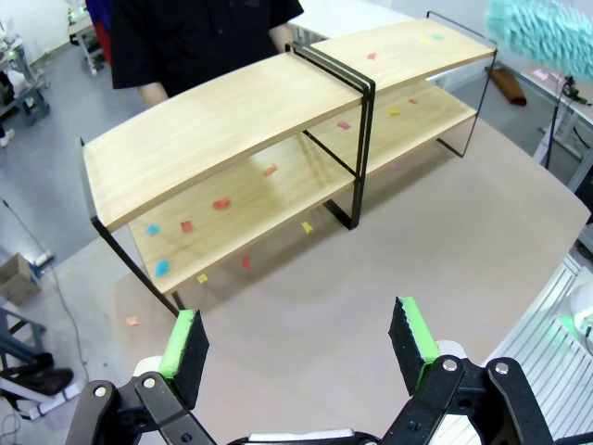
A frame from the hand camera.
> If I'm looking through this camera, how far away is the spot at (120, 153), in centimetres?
42.4 cm.
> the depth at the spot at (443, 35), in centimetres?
60.4 cm.
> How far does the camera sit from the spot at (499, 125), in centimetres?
220.7 cm.
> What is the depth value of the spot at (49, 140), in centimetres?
243.3 cm.
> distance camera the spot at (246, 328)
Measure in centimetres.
62.2 cm.
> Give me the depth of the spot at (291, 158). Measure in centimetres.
65.3 cm.
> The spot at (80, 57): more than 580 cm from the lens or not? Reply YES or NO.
NO.
